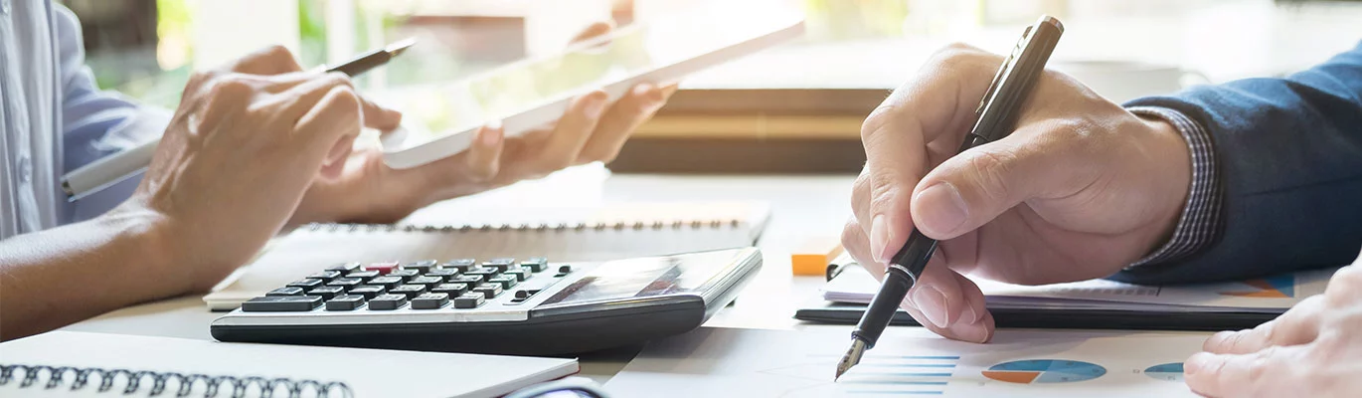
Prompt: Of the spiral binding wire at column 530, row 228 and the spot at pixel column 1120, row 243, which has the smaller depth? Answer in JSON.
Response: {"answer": "spot at pixel column 1120, row 243"}

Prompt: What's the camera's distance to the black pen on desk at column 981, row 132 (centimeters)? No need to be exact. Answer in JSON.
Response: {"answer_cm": 62}

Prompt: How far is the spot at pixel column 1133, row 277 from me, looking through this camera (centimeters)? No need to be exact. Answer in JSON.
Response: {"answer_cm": 68}

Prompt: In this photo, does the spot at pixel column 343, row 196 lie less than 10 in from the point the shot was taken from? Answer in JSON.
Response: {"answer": false}

